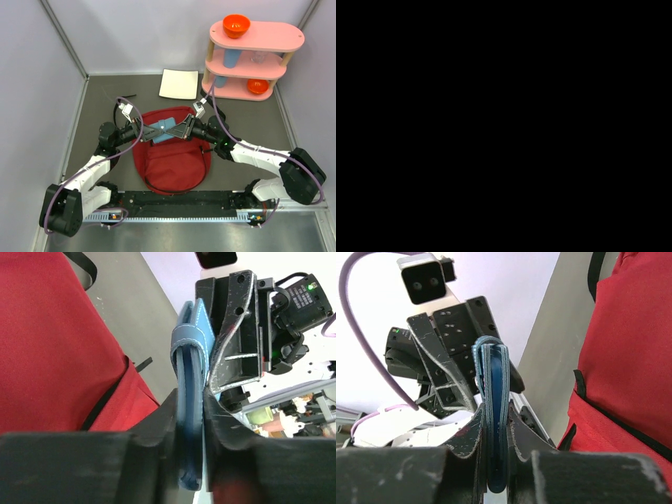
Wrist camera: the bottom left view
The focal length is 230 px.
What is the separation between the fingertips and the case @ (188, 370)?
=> 37 millimeters
